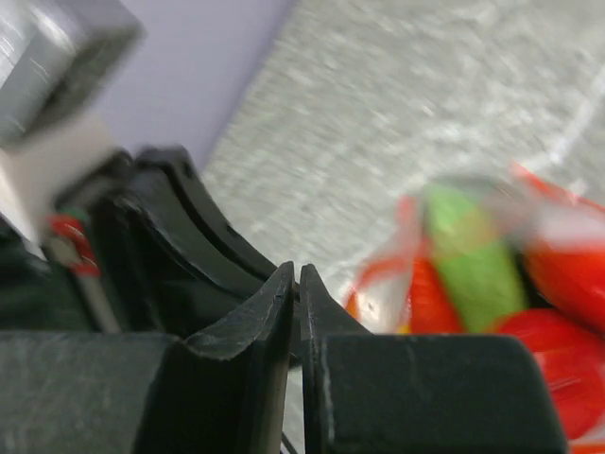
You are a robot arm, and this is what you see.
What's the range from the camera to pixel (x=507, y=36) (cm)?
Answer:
40.0
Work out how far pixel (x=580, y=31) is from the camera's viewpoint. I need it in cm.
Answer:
36.0
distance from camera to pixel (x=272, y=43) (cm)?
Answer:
63.2
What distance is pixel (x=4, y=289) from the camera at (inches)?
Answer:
5.0
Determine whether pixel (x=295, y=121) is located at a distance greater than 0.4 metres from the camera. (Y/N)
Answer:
Y.
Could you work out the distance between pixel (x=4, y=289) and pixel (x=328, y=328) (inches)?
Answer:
4.7
